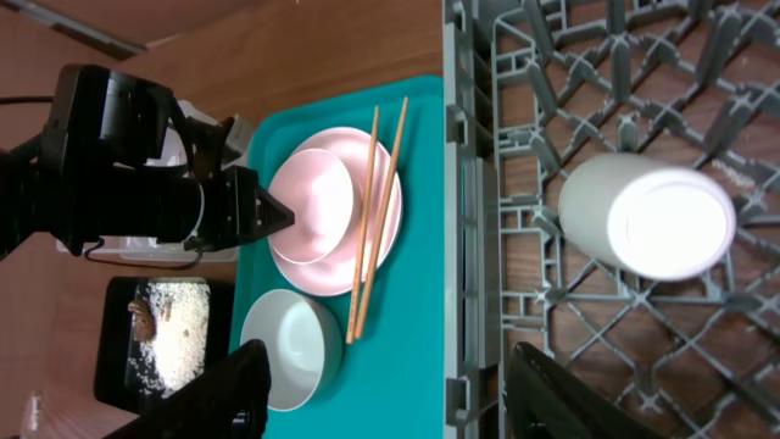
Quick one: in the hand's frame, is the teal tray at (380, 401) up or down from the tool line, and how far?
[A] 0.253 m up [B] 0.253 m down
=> B
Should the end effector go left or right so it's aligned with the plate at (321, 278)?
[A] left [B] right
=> A
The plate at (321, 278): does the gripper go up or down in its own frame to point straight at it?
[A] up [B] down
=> B
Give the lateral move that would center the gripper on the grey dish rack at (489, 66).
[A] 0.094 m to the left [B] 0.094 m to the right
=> B
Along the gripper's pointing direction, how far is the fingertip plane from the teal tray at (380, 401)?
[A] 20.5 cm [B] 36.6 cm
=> A
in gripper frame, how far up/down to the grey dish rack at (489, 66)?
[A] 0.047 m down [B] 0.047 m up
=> B
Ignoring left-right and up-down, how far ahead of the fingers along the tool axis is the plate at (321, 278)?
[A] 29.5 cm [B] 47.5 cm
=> A
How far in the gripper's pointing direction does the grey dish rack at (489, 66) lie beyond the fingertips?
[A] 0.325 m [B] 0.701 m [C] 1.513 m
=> A
